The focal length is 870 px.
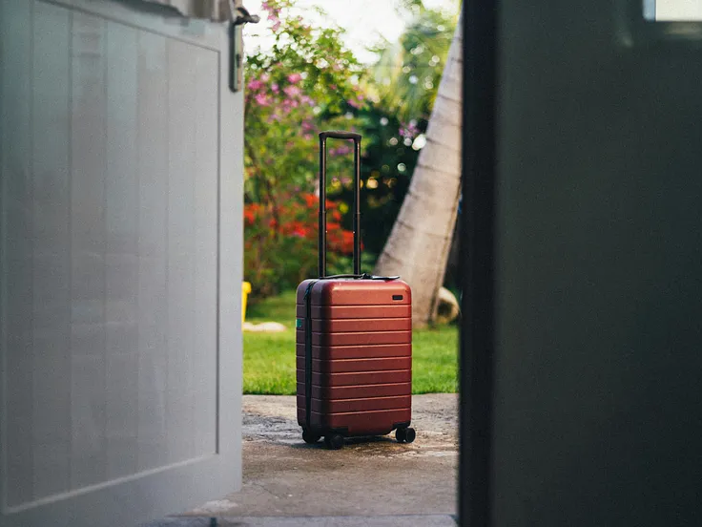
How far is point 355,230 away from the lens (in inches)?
173

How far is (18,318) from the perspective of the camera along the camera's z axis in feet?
7.86

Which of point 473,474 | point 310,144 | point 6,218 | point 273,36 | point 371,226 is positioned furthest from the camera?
point 371,226

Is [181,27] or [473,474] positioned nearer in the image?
[473,474]

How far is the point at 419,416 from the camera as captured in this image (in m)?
5.07

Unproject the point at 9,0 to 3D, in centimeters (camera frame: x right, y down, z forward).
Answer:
(-94, -72, 238)

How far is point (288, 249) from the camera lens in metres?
12.3

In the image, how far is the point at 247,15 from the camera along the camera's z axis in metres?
3.14

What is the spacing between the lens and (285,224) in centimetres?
1202

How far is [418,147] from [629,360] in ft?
44.3

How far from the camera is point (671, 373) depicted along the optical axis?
6.44 ft

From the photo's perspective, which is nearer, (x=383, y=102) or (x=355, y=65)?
(x=355, y=65)

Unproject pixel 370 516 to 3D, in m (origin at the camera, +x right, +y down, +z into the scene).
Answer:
(0.07, 0.87, 3.00)

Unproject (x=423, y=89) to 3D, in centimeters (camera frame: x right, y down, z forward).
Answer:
(128, -310, 1558)

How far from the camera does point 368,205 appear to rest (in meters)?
14.8

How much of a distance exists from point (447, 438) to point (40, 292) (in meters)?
2.54

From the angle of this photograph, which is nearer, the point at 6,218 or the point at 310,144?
the point at 6,218

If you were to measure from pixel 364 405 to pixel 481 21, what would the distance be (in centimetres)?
258

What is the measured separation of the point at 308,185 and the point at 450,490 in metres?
8.95

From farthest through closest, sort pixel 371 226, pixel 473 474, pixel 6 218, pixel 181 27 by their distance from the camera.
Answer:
pixel 371 226, pixel 181 27, pixel 6 218, pixel 473 474

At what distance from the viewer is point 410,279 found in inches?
378

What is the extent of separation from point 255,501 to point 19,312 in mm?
1205

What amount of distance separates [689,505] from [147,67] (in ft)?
6.64
